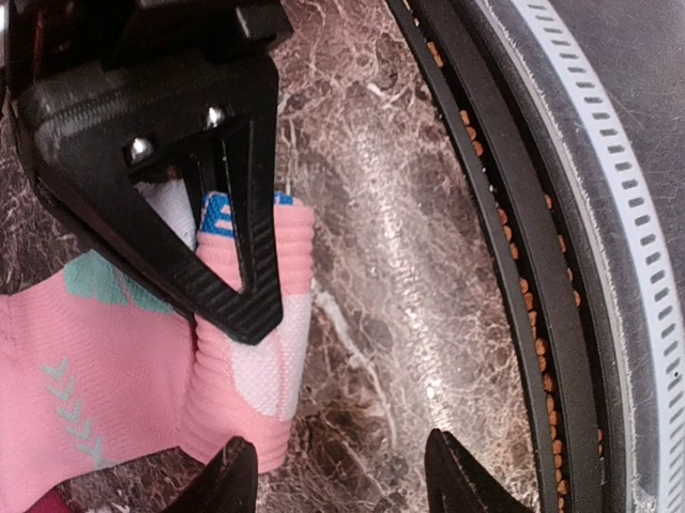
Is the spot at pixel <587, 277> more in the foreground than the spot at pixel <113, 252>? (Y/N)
N

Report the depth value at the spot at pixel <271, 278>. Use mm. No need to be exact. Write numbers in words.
one hundred eight millimetres

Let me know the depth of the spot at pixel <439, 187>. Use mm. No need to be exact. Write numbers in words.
one hundred fifty millimetres

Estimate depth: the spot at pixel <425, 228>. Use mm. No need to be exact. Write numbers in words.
one hundred forty-six millimetres

